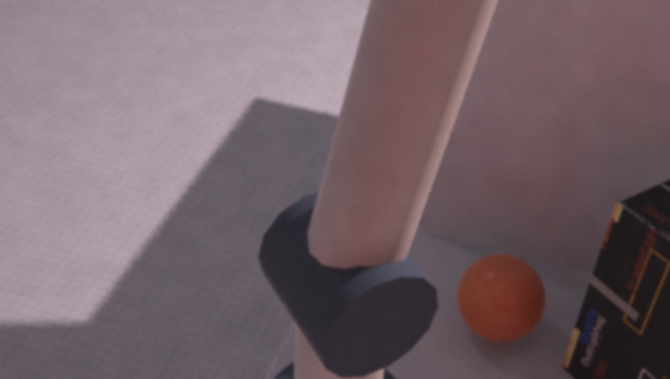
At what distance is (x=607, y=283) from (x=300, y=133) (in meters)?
1.443

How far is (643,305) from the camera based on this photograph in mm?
522

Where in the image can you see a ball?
[500, 298]

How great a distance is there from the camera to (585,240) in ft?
2.212

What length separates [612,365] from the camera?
1.850 feet

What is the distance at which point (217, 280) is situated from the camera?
61.84 inches

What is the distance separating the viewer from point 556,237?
681mm

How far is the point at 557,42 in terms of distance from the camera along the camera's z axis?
1.907ft

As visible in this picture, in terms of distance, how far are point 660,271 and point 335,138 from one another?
0.224m

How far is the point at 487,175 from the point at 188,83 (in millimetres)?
1531

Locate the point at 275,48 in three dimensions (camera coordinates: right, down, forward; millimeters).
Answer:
(-158, -377, 2251)

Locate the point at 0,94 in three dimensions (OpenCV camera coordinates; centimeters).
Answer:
(-80.1, -22.9, 202.1)

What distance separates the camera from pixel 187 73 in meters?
2.133

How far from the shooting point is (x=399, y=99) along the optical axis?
0.376 meters
